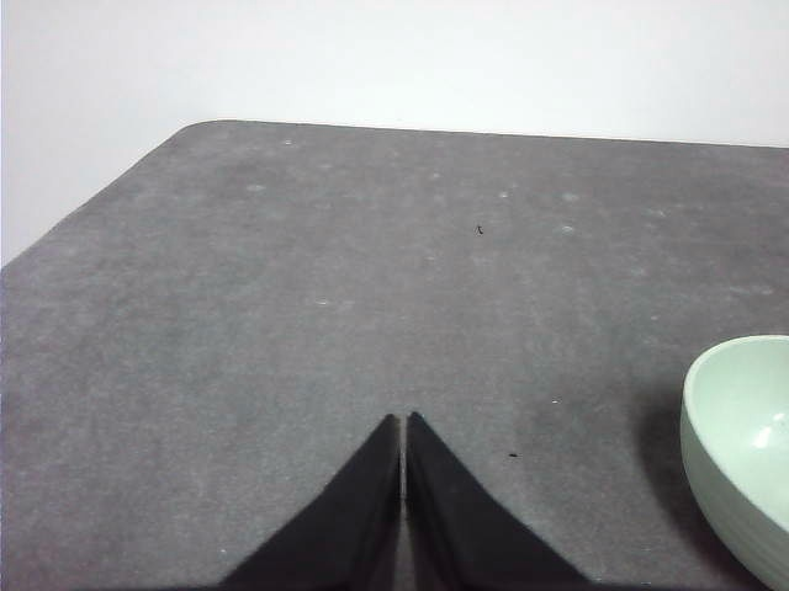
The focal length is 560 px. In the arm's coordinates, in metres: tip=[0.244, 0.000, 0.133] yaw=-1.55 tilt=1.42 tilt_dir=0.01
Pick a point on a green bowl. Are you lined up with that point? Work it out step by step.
Green bowl: at (741, 438)
Where the gripper would land if lowered vertically: below the picture
Offset right in the picture ≈ 0.161 m
Offset up in the picture ≈ 0.106 m
Picture right, in the arm's axes = (cos(yaw), sin(yaw)) = (cos(-1.55), sin(-1.55)) = (0.021, -1.000)
Picture up, in the arm's axes = (-sin(yaw), cos(yaw)) = (1.000, 0.021)
Move = offset right × picture right + offset up × picture up = 0.161 × (0.021, -1.000) + 0.106 × (1.000, 0.021) = (0.109, -0.159) m
New position = tip + move = (0.244, 0.000) + (0.109, -0.159) = (0.353, -0.159) m
Distance to move = √(0.109² + (-0.159)²) = 0.193 m
Lined up (within 0.02 m)? 0.193 ≥ 0.02, so no
